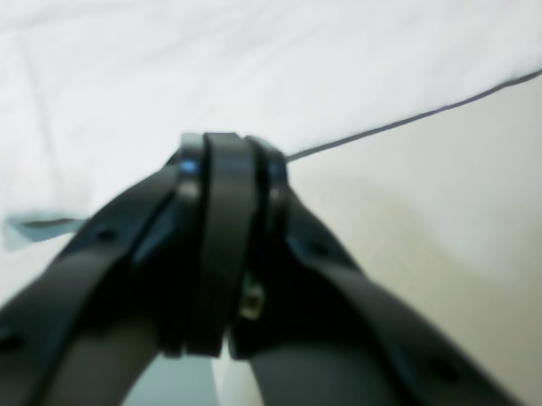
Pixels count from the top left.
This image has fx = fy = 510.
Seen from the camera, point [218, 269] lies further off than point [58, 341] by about 1.4 inches.
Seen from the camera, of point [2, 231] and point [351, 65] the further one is point [351, 65].
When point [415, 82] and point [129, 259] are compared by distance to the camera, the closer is point [129, 259].
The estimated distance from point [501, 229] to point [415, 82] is 2.4 inches.
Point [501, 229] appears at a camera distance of 7.4 inches.
